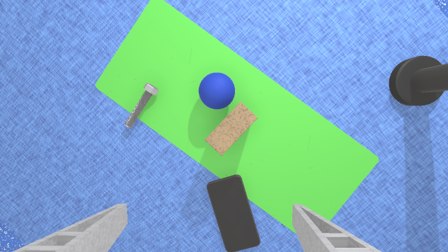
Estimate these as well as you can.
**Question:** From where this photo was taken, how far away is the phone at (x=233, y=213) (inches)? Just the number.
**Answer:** 18

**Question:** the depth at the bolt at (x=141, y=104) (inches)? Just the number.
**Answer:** 17

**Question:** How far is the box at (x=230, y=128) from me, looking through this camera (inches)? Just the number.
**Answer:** 14

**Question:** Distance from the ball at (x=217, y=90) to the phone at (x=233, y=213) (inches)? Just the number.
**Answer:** 10

